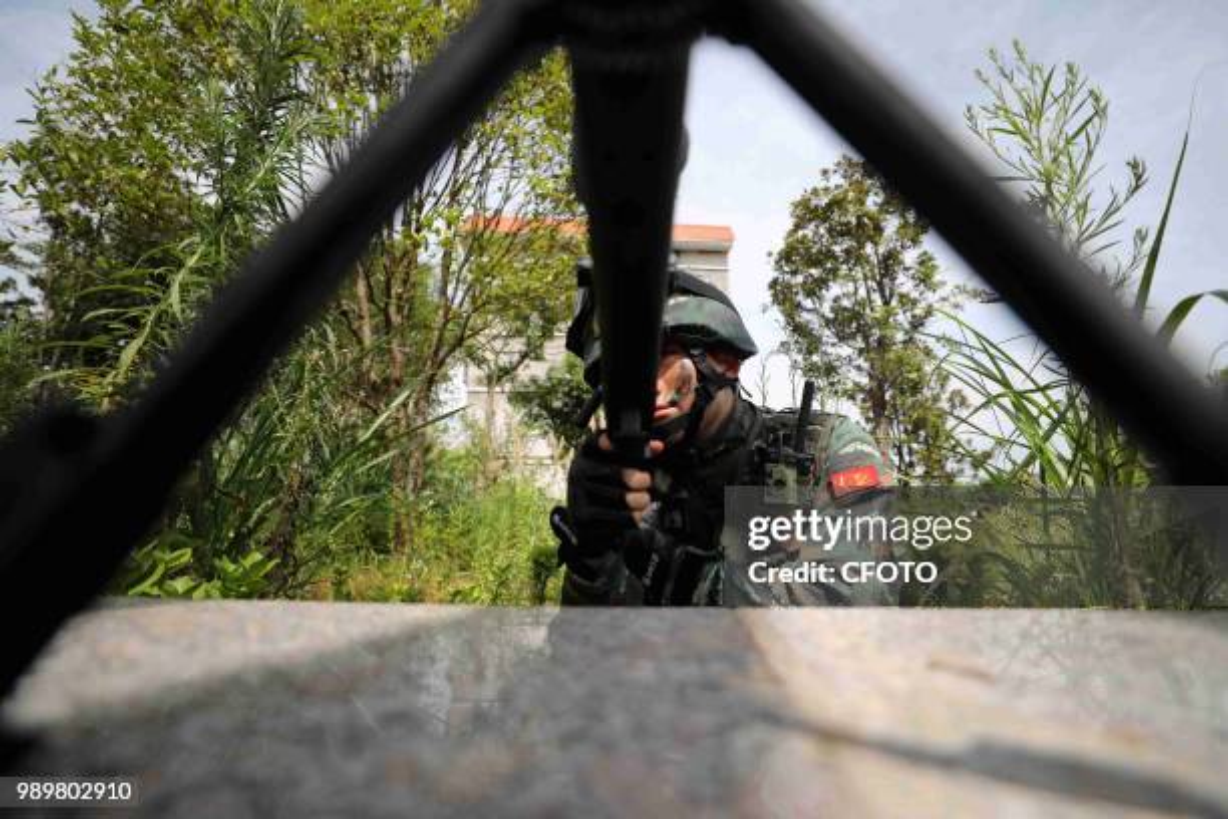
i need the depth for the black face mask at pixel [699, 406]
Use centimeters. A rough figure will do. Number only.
116
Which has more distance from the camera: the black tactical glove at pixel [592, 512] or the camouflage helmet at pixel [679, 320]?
camouflage helmet
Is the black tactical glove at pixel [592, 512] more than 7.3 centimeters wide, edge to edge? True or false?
True
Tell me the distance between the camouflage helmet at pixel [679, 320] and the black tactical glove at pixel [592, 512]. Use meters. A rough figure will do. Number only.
0.37
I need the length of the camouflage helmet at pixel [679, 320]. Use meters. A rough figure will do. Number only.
0.27
